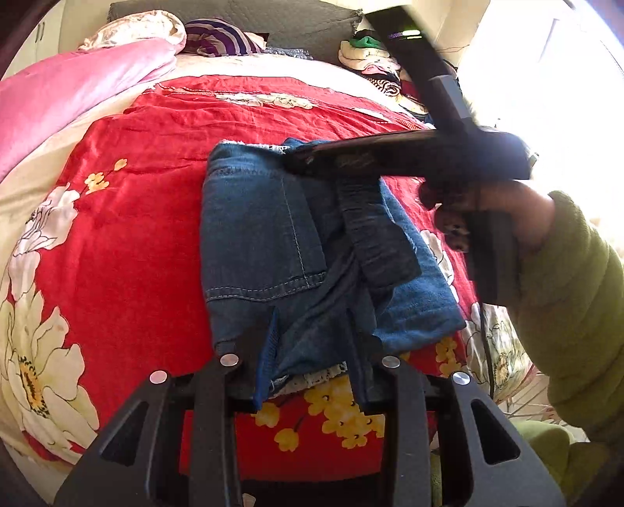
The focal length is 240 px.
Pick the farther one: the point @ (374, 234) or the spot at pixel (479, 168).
the point @ (374, 234)
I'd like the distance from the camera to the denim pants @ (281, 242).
13.1 centimeters
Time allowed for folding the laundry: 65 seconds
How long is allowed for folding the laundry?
The time allowed is 65 seconds.
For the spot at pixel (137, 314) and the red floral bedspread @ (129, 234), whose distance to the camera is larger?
the red floral bedspread @ (129, 234)
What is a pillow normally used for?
Resting the head on.
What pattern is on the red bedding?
Large pale flowers and small yellow ones.
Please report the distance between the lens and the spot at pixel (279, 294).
11.7 centimeters
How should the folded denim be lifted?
Support it from underneath, keeping the folds together.
